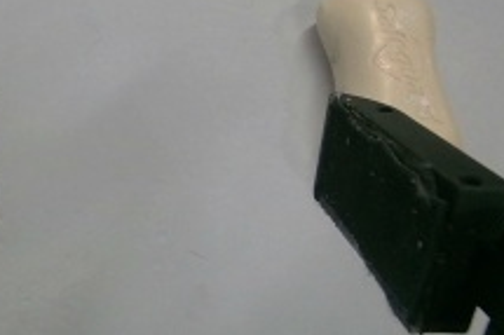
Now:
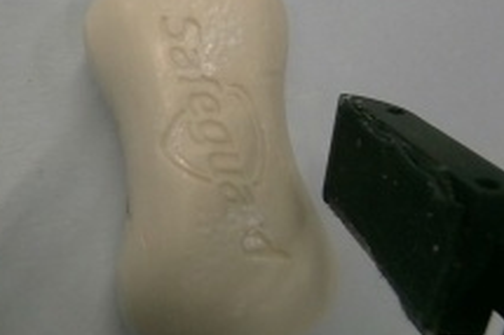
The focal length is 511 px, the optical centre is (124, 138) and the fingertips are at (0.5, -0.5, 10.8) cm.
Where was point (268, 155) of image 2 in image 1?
[430, 76]
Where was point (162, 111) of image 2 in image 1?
[374, 43]
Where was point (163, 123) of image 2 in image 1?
[375, 49]
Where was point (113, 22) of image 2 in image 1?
[344, 0]
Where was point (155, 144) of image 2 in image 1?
[369, 58]
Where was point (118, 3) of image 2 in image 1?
out of view
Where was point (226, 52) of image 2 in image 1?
[409, 23]
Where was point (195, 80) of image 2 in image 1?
[392, 32]
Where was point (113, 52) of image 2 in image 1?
[342, 15]
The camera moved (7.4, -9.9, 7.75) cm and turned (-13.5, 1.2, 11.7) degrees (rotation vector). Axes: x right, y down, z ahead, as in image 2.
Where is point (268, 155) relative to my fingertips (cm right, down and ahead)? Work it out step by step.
In image 1: (430, 76)
Lens distortion: small
Without the rotation = (430, 76) rotated by (13.5, -1.2, -11.7) degrees = (405, -115)
Shift in y = -115 - 155 = -270 px
Pixels from centre = -115 - 138 = -253 px
Depth = (focal length * move down - pixels from centre * move ahead) / shift = (511 * (-9.9) - (-253) * 7.75) / (-270) = (-5058.9 - (-1960.75)) / (-270) = -3098.15 / (-270) = 11.5 cm
Right of the camera = (x - centre x) * depth / focal length = (268 - 124) * 11.5 / 511 = 3.2 cm
Down from the camera = (y - centre y) * depth / focal length = (155 - 138) * 11.5 / 511 = 0.4 cm
Offset = (right, down, depth) - fingertips = (3.2, 0.4, 11.5) - (0.5, -0.5, 10.8) = (2.7, 0.9, 0.7) cm
Would closing now pinch that exact spot? maybe
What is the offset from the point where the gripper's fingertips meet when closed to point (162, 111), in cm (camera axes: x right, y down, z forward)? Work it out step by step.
In image 1: (374, 43)
Lens distortion: small
Without the rotation = (374, 43) rotated by (13.5, -1.2, -11.7) degrees = (343, -141)
Shift in y = -141 - 111 = -252 px
Pixels from centre = -141 - 138 = -279 px
Depth = (focal length * move down - pixels from centre * move ahead) / shift = (511 * (-9.9) - (-279) * 7.75) / (-252) = (-5058.9 - (-2162.25)) / (-252) = -2896.65 / (-252) = 11.5 cm
Right of the camera = (x - centre x) * depth / focal length = (162 - 124) * 11.5 / 511 = 0.9 cm
Down from the camera = (y - centre y) * depth / focal length = (111 - 138) * 11.5 / 511 = -0.6 cm
Offset = (right, down, depth) - fingertips = (0.9, -0.6, 11.5) - (0.5, -0.5, 10.8) = (0.4, -0.1, 0.7) cm
Would closing now pinch that exact spot? maybe
